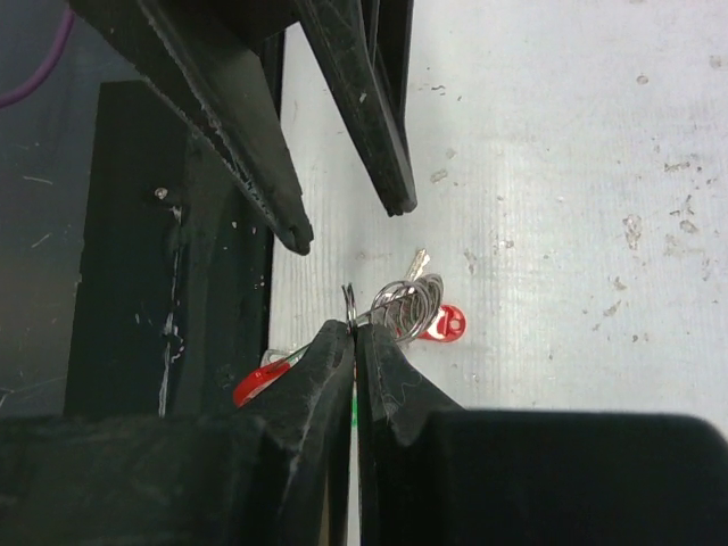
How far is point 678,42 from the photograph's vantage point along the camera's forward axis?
0.317 m

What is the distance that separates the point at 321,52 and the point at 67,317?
11.97 inches

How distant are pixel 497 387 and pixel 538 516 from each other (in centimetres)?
27.8

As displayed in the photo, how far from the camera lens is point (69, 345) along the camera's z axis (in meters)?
0.331

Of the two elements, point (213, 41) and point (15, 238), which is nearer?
point (213, 41)

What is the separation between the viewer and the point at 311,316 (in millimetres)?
315

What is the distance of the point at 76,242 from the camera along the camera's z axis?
0.343m

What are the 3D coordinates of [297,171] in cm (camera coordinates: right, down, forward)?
(-4.5, -6.9, 33.4)

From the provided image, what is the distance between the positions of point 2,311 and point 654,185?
17.36 inches

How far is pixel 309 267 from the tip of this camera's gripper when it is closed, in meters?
0.176

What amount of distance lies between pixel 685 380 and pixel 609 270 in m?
0.075

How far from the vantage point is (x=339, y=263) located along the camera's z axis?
319 mm

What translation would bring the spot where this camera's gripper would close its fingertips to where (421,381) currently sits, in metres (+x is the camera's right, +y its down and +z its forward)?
(0.014, 0.003, -0.054)

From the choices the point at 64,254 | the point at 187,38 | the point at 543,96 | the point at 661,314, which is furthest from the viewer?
the point at 64,254

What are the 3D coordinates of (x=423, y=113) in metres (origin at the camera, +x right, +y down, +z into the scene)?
(0.040, -0.107, 0.329)

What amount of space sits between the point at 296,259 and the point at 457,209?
109 millimetres

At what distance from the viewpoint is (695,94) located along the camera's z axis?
0.310 metres

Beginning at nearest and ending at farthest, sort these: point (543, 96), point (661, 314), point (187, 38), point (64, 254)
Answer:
point (187, 38), point (661, 314), point (543, 96), point (64, 254)

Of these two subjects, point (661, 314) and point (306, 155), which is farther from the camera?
point (306, 155)

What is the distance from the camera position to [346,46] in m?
0.111

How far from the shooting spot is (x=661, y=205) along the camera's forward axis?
0.987 feet

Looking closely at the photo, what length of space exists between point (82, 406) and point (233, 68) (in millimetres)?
279

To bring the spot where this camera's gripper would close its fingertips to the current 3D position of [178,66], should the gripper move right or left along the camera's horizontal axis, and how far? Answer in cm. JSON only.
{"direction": "left", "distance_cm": 4.1}

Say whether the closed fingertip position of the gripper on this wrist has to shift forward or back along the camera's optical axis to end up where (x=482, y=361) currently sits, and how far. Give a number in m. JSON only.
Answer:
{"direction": "forward", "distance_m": 0.148}

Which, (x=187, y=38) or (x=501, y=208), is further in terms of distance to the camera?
(x=501, y=208)

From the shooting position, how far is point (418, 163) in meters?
0.324

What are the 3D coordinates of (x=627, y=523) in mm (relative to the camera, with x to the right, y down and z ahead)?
(16, 15, 30)
